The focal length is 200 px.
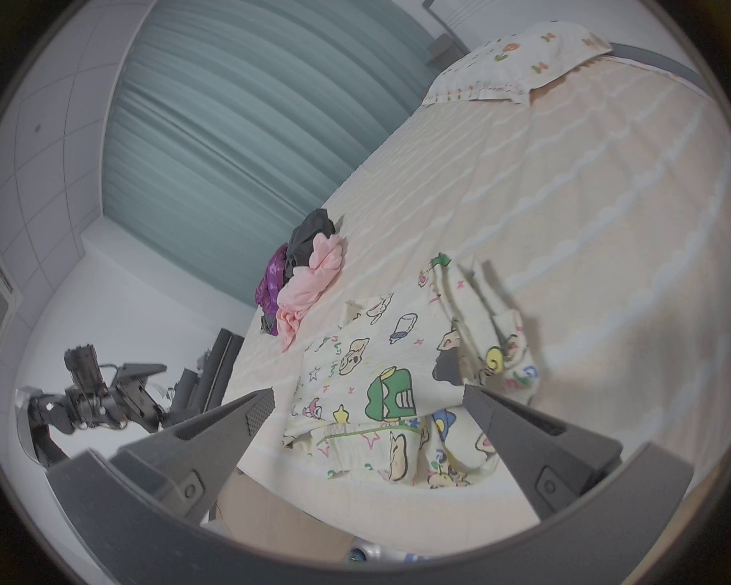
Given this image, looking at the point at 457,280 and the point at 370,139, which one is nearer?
the point at 457,280

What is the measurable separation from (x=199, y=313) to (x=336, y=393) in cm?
271.9

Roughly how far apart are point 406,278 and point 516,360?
0.188 metres

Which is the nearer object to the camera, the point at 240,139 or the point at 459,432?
the point at 459,432

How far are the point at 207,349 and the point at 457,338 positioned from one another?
2793 mm

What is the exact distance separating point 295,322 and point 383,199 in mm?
394

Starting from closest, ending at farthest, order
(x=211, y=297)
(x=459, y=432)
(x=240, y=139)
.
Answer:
1. (x=459, y=432)
2. (x=240, y=139)
3. (x=211, y=297)

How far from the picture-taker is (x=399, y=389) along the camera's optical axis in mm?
127

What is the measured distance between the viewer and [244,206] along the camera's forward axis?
5.078 feet

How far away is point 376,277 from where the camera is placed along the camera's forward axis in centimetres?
34.1

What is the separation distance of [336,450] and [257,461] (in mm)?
323

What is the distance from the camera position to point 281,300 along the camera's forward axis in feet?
1.672

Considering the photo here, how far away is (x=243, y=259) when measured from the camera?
6.521 ft

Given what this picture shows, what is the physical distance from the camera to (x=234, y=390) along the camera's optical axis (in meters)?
0.733

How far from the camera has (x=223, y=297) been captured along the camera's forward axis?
2.331 meters

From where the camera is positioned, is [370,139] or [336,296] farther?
[370,139]

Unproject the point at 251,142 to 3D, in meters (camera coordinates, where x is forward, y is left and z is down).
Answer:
(1.174, 0.856, -1.131)

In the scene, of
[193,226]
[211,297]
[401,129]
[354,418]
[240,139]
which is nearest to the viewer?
[354,418]

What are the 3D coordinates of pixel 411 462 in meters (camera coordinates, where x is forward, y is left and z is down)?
(0.112, -0.032, 0.116)

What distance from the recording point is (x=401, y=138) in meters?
0.756

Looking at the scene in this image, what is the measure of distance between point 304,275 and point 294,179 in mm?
1376

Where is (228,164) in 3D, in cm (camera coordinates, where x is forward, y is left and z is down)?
(126.0, 110.2, -103.0)

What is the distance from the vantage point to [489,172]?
244 millimetres
